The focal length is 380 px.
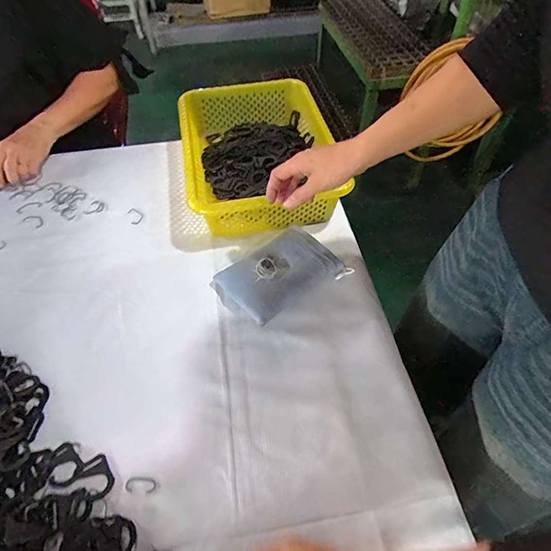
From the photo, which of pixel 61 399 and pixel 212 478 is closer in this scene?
pixel 212 478

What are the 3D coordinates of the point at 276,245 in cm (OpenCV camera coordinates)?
(0.2, -4.6, 58.6)

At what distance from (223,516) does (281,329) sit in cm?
22.5

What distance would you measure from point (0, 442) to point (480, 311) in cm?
58.9

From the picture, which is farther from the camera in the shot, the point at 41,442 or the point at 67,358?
the point at 67,358

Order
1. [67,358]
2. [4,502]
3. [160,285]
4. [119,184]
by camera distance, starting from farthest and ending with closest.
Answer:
[119,184] → [160,285] → [67,358] → [4,502]

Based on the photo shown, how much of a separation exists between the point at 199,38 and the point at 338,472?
268.5 centimetres

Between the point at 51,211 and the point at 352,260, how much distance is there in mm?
527

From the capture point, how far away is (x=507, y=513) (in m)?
0.45

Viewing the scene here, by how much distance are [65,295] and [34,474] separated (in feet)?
0.81

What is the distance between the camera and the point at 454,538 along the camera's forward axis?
389 mm

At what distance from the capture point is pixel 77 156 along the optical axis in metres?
0.78

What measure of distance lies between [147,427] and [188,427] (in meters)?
0.05

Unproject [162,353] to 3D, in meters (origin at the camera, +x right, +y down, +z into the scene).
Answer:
(-0.154, 0.106, 0.520)

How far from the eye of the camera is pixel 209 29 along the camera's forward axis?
94.58 inches

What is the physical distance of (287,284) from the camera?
21.42 inches

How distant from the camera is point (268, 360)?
0.50 metres

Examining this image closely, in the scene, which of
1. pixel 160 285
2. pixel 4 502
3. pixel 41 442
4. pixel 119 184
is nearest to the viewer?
pixel 4 502

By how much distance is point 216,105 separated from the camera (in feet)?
2.58

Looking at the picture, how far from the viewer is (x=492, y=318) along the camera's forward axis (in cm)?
47.7

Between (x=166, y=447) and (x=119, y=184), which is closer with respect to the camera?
(x=166, y=447)

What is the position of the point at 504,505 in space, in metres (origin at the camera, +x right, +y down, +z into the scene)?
(0.272, 0.272, 0.453)

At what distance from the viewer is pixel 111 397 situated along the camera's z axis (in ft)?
1.58
